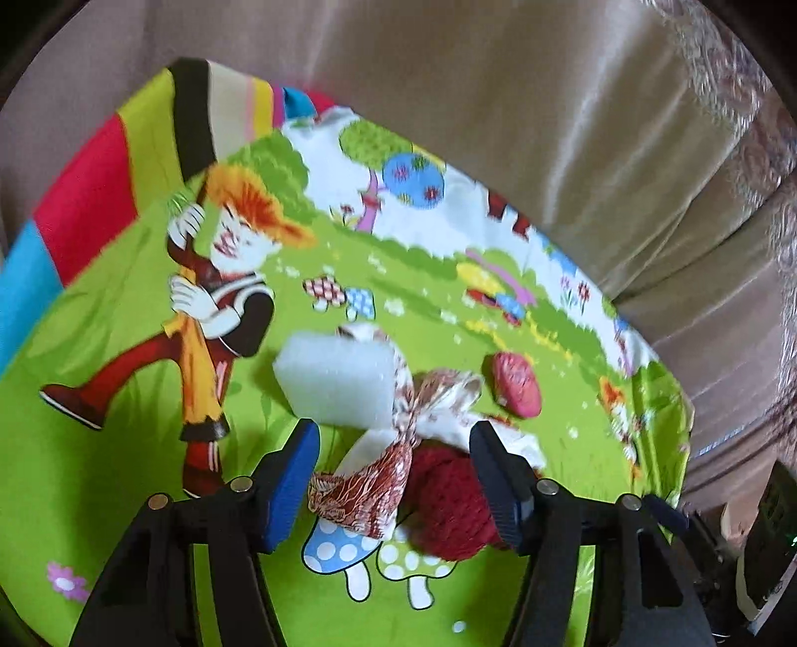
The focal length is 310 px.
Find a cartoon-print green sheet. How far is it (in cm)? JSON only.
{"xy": [461, 279], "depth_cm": 36.8}
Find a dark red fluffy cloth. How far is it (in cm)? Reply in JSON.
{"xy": [444, 490], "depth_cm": 15.3}
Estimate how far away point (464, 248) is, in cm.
42.9
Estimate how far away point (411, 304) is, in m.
0.289
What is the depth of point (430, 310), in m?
0.299
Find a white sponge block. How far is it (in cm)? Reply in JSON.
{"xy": [333, 380], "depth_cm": 14.7}
